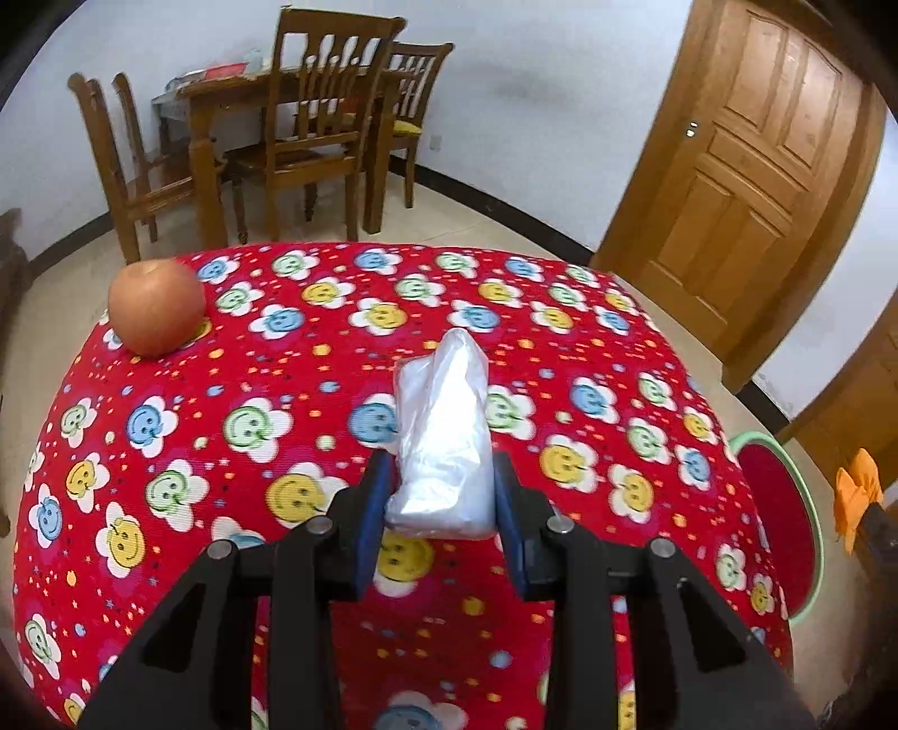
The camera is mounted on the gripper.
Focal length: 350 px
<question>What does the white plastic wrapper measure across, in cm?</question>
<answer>3.0</answer>
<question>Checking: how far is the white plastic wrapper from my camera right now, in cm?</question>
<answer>9.5</answer>
